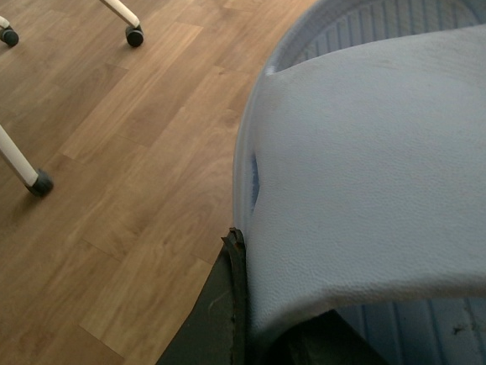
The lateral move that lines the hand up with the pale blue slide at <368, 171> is 0.8in to the right.
